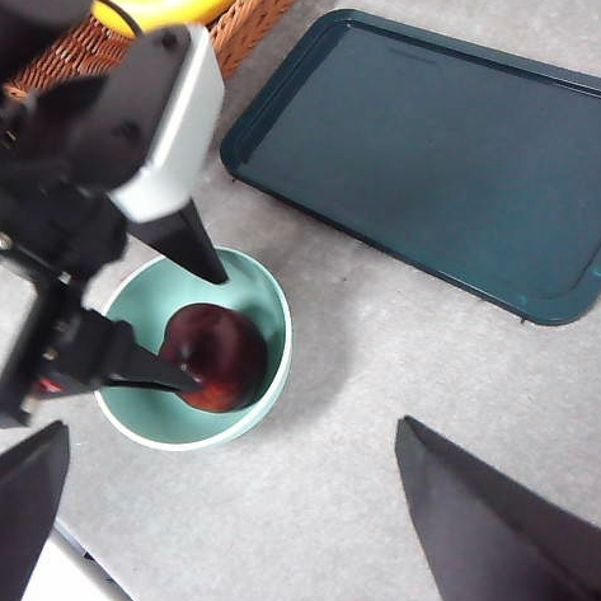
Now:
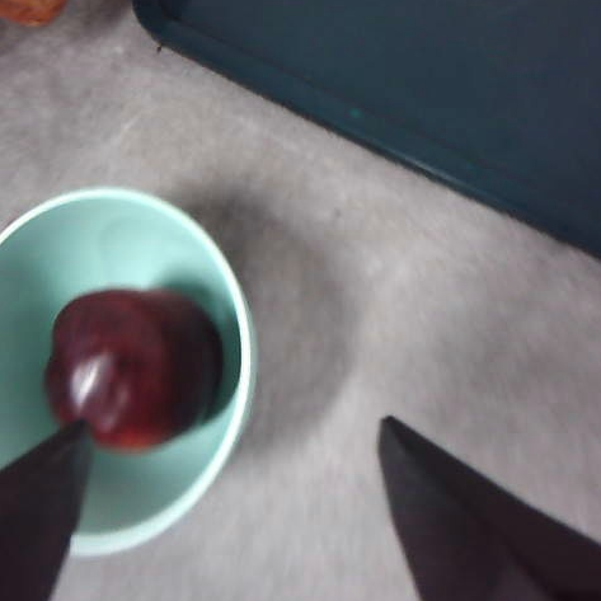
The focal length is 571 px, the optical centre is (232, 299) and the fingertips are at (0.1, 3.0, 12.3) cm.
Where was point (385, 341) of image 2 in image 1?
[372, 355]
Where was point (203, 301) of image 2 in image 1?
[257, 324]
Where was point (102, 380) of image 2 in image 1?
[199, 350]
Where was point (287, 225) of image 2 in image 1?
[311, 285]
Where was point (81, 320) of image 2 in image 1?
[187, 316]
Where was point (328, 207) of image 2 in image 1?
[338, 275]
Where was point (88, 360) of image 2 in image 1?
[190, 338]
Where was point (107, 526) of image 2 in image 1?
[186, 440]
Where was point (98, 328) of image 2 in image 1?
[197, 320]
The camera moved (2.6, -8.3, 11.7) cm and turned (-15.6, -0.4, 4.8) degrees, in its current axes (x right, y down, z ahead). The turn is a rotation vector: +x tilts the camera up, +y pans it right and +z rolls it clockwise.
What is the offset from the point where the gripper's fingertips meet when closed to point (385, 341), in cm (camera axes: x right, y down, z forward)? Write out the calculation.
In image 1: (372, 355)
Lens distortion: small
Corrected for the turn = (372, 355) rotated by (15.6, 0.4, -4.8) degrees = (376, 186)
Shift in y = 186 - 341 = -155 px
Pixels from centre = 186 - 299 = -113 px
Depth = (focal length × move down - pixels from centre × move ahead) / shift = (571 × (-8.3) - (-113) × 11.7) / (-155) = (-4739.3 - (-1322.1)) / (-155) = -3417.2 / (-155) = 22.0 cm
Right of the camera = (x - centre x) × depth / focal length = (385 - 232) × 22.0 / 571 = 5.9 cm
Down from the camera = (y - centre y) × depth / focal length = (341 - 299) × 22.0 / 571 = 1.6 cm
From the fingertips = (right, down, depth) - fingertips = (5.9, 1.6, 22.0) - (0.1, 3.0, 12.3) = (5.8, -1.4, 9.7) cm
Between the fingers? no
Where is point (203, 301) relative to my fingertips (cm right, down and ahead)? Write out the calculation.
In image 1: (257, 324)
Lens distortion: small
Corrected for the turn = (257, 324) rotated by (15.6, 0.4, -4.8) degrees = (257, 164)
Shift in y = 164 - 301 = -137 px
Pixels from centre = 164 - 299 = -135 px
Depth = (focal length × move down - pixels from centre × move ahead) / shift = (571 × (-8.3) - (-135) × 11.7) / (-137) = (-4739.3 - (-1579.5)) / (-137) = -3159.8 / (-137) = 23.1 cm
Right of the camera = (x - centre x) × depth / focal length = (203 - 232) × 23.1 / 571 = -1.2 cm
Down from the camera = (y - centre y) × depth / focal length = (301 - 299) × 23.1 / 571 = 0.1 cm
From the fingertips = (right, down, depth) - fingertips = (-1.2, 0.1, 23.1) - (0.1, 3.0, 12.3) = (-1.3, -2.9, 10.8) cm
Between the fingers? no
